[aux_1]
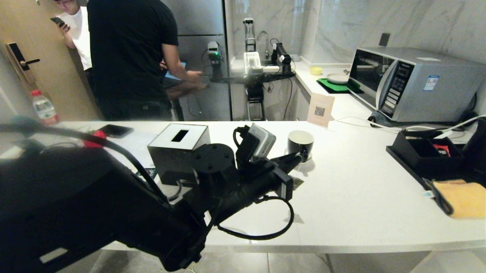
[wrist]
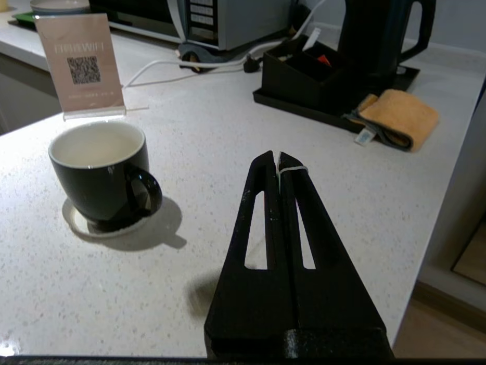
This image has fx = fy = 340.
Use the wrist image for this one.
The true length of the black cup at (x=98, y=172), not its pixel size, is 0.118 m.
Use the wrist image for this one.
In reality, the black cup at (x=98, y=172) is 0.084 m wide.
